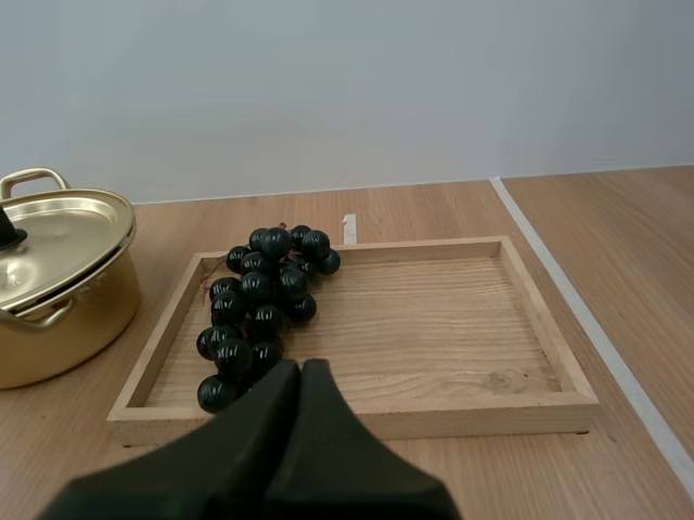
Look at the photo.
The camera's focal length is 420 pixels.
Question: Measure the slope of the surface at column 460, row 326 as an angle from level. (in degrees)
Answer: 1°

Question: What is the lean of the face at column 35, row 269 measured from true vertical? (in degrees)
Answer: 83°

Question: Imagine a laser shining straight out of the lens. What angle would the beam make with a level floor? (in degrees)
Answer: 36°

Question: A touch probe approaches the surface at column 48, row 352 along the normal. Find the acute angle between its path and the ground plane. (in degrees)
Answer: 13°

